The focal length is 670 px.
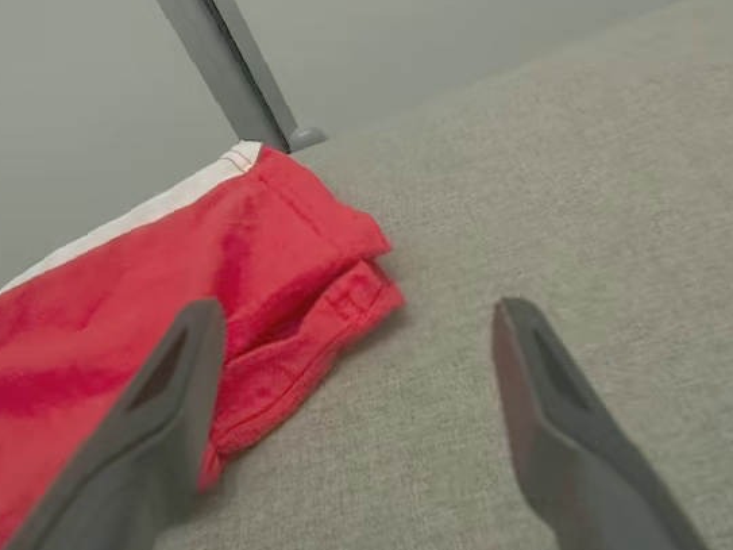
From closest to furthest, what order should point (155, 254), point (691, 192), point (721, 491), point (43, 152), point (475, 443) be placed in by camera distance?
point (721, 491) < point (475, 443) < point (691, 192) < point (155, 254) < point (43, 152)

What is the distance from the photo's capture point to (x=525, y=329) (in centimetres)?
9.8

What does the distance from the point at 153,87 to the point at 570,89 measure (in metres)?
0.481

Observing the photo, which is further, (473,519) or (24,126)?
(24,126)

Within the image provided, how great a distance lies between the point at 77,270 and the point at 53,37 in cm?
45.3

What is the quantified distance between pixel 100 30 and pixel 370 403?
0.564 meters

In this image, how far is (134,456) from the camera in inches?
2.98

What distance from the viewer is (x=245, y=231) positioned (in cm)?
27.0

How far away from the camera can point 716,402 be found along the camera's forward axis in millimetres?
158

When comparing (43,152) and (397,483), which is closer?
(397,483)

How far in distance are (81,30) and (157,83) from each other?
0.082 metres

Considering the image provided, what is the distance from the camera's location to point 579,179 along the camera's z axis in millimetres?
241

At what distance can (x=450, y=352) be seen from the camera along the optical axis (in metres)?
0.197

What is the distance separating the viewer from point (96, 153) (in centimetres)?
69.9

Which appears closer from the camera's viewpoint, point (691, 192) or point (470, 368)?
point (470, 368)

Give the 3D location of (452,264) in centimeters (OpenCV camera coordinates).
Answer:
(2.9, -0.4, 22.9)

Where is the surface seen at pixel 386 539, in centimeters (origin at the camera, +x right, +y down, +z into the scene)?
(0.5, 6.3, 16.0)

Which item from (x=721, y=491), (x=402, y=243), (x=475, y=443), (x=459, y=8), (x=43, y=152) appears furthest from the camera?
(x=43, y=152)

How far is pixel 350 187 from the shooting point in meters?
0.304

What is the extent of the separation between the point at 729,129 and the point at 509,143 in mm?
82

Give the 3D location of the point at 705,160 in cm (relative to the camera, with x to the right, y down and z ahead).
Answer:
(11.3, -3.9, 22.4)

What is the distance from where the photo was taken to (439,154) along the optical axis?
0.970 feet

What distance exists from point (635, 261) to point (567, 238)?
25 millimetres
